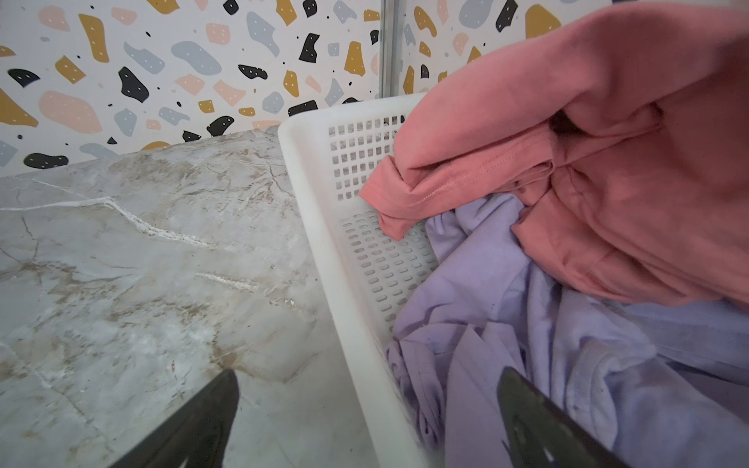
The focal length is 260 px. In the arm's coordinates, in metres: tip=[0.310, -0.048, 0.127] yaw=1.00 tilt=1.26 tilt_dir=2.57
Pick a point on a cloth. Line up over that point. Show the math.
Cloth: at (630, 184)
Spot straight below the gripper: (366, 389)
Error right in the image ~ 0.152 m
Error up in the image ~ 0.092 m
Image right, in the arm's axes = (cos(yaw), sin(yaw)) = (cos(1.00), sin(1.00)) = (0.540, 0.841)
Image up, in the arm's axes = (-sin(yaw), cos(yaw)) = (-0.841, 0.540)
Move = error right * image right + error up * image up = 0.152 * (0.540, 0.841) + 0.092 * (-0.841, 0.540) = (0.005, 0.178) m
Goal = tip + move = (0.310, -0.048) + (0.005, 0.178) = (0.315, 0.130) m
Distance to move = sqrt(0.005**2 + 0.178**2) = 0.178 m
Lined up before moving (within 0.02 m)? 0.178 >= 0.02, so no
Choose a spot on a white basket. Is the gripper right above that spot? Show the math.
White basket: at (336, 142)
Spot straight below the gripper: (366, 389)
Error right in the image ~ -0.030 m
Error up in the image ~ 0.224 m
Image right, in the arm's axes = (cos(yaw), sin(yaw)) = (cos(1.00), sin(1.00)) = (0.540, 0.841)
Image up, in the arm's axes = (-sin(yaw), cos(yaw)) = (-0.841, 0.540)
Move = error right * image right + error up * image up = -0.030 * (0.540, 0.841) + 0.224 * (-0.841, 0.540) = (-0.205, 0.096) m
Goal = tip + move = (0.310, -0.048) + (-0.205, 0.096) = (0.105, 0.048) m
Distance to move = sqrt((-0.205)**2 + 0.096**2) = 0.226 m
Lined up (within 0.02 m)? 0.226 >= 0.02, so no
